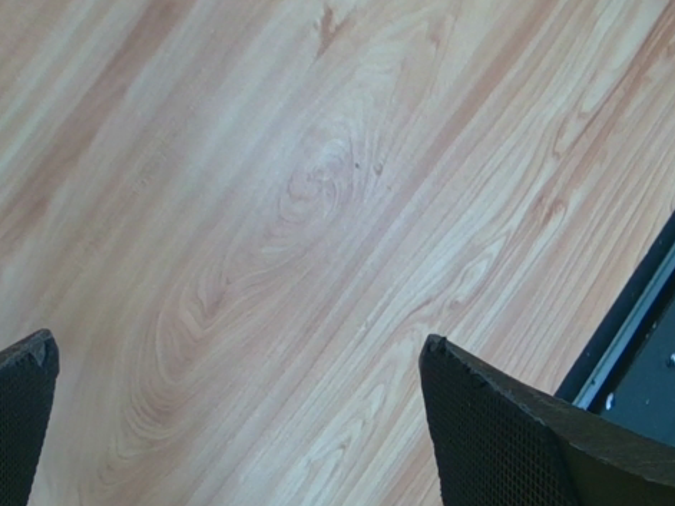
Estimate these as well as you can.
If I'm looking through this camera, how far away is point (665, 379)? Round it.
36 centimetres.
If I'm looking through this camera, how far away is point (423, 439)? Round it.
31 centimetres.
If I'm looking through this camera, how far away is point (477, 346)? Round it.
32 centimetres.
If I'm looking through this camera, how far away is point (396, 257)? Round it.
30 centimetres.
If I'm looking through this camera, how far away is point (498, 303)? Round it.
32 centimetres.
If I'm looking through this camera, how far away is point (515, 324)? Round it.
33 centimetres.
